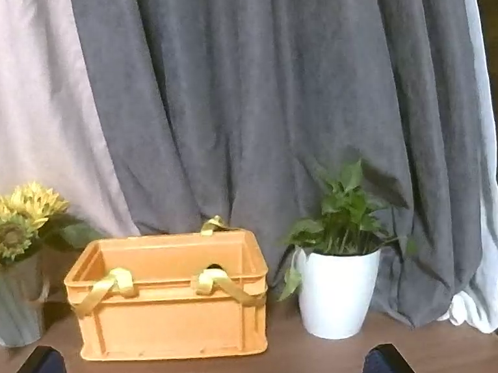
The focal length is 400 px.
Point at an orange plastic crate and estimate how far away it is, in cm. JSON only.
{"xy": [172, 317], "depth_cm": 57.1}
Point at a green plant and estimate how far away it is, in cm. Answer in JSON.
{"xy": [337, 281], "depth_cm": 57.3}
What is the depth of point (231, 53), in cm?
65.9
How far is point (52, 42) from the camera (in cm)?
61.8
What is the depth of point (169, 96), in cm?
64.7
